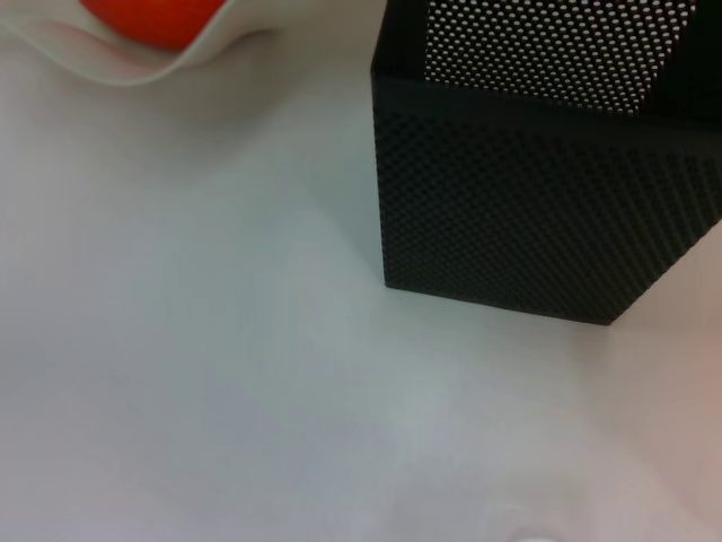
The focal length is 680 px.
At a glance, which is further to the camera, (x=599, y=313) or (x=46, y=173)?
(x=46, y=173)

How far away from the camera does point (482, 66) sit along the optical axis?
21.2cm

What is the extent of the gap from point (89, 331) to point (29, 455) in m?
0.040

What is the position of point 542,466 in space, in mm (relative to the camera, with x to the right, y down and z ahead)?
(50, 56, 199)

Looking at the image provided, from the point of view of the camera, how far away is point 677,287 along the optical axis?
0.216 metres

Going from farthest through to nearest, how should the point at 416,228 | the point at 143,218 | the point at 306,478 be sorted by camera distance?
the point at 143,218 > the point at 306,478 > the point at 416,228

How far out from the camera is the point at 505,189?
149mm

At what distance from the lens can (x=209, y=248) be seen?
22.9cm

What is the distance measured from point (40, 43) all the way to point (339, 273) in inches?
5.30

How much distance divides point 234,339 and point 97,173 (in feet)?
0.263

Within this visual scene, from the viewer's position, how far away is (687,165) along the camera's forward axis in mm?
130

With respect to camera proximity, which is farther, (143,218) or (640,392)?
(143,218)

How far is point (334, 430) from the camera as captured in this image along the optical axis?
205 mm

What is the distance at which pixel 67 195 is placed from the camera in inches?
9.39

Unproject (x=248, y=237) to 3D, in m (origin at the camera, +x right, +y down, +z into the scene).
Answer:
(-0.040, -0.012, 0.229)

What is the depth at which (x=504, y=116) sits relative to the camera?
0.414 feet

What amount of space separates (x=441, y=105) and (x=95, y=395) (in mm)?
148

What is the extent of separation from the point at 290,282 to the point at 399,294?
36mm

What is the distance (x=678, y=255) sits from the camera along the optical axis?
0.537 feet

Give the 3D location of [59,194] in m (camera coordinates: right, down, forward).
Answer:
(-0.107, -0.027, 0.239)

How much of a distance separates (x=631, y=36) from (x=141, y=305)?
0.168 m

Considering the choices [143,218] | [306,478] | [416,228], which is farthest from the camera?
[143,218]

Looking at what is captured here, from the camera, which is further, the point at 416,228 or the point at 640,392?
the point at 640,392
